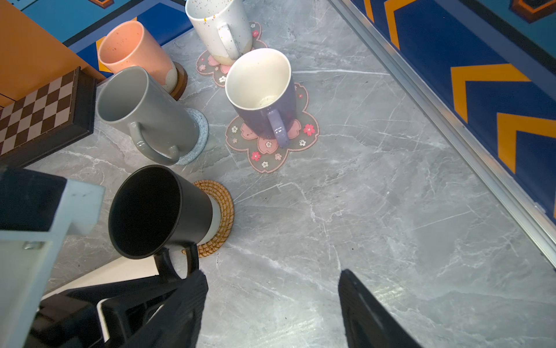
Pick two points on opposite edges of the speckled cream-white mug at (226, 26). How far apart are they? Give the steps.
Actual size ≈ 8.4 cm
Opposite edges: (199, 35), (247, 20)
Apparent size = √((247 - 199)² + (35 - 20)²) = 50 px
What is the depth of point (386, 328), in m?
0.061
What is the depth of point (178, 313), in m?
0.070
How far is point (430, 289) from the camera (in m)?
0.211
